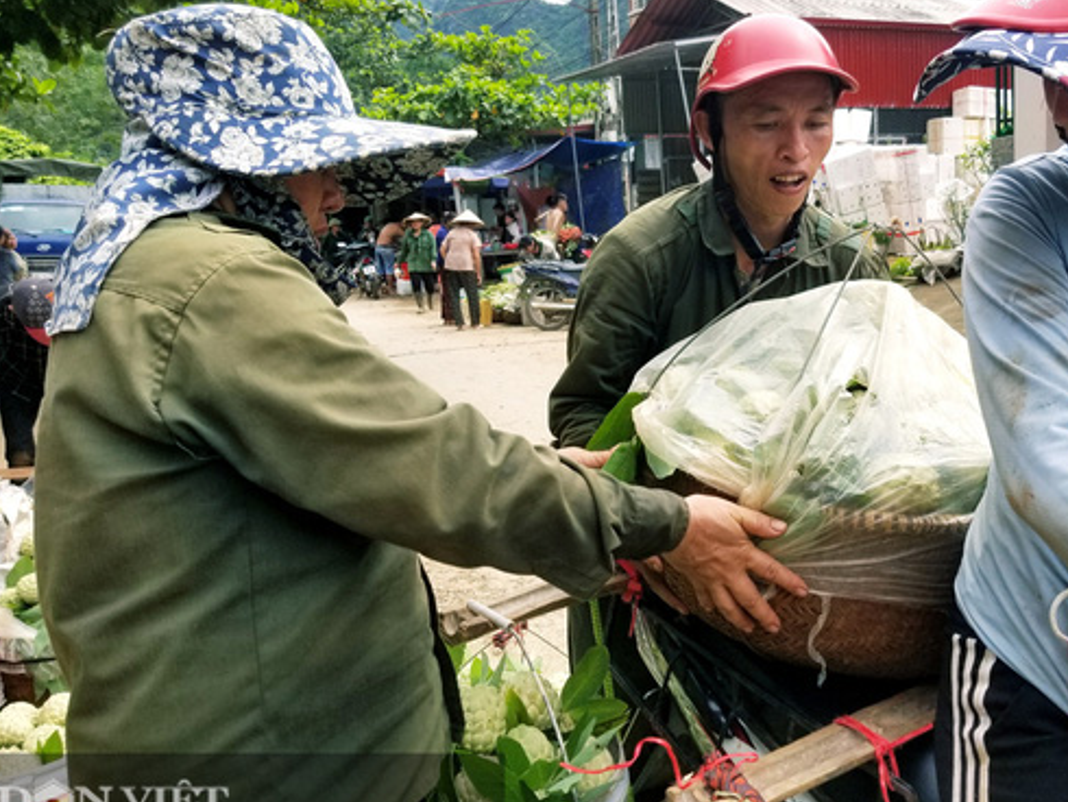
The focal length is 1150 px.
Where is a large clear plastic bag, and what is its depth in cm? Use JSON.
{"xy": [829, 430], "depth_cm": 121.9}
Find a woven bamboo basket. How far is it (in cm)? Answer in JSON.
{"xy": [853, 615], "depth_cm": 124.0}
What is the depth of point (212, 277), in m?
1.09
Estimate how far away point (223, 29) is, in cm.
120.8
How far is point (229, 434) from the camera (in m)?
1.08
